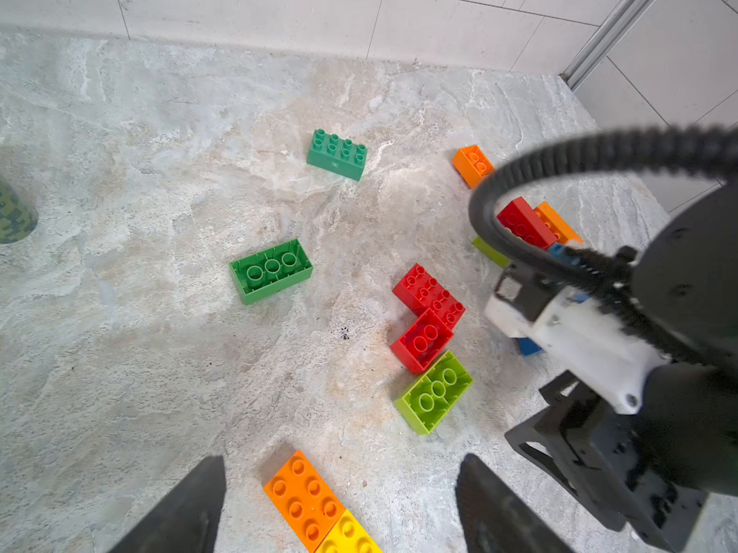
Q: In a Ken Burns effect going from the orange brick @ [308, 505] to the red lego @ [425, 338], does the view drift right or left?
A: right
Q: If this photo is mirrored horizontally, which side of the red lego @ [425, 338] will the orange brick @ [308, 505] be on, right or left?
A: right
